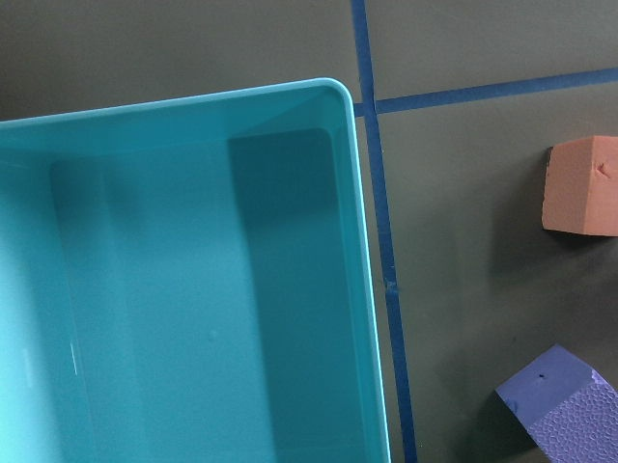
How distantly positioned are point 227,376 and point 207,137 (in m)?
0.186

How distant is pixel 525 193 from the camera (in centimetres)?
33.3

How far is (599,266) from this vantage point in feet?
1.104

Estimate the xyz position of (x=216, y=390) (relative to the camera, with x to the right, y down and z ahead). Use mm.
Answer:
(-73, 124, 356)

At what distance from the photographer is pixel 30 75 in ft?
1.112

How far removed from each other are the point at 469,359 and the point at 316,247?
5.80 inches

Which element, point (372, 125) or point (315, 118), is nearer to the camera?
point (315, 118)

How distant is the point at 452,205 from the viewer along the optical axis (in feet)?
1.104

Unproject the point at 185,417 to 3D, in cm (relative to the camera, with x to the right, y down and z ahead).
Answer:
(-9.9, 14.7, 36.0)

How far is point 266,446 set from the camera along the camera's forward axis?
36.0 centimetres

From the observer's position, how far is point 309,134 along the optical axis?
1.094 feet

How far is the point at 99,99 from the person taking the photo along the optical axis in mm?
339

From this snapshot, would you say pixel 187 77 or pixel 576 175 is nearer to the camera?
pixel 576 175

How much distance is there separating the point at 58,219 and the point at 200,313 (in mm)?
132

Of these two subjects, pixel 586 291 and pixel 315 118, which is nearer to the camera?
pixel 315 118

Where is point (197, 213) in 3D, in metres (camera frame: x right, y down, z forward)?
(-0.085, -0.016, 0.343)

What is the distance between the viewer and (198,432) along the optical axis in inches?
14.19

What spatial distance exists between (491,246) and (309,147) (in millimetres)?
156

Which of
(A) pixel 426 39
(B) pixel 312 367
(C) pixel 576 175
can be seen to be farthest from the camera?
(B) pixel 312 367

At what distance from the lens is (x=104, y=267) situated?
350 millimetres

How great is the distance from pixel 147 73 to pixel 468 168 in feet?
0.819

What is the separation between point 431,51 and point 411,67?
0.017 meters

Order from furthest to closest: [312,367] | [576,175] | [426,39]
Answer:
[312,367] → [426,39] → [576,175]
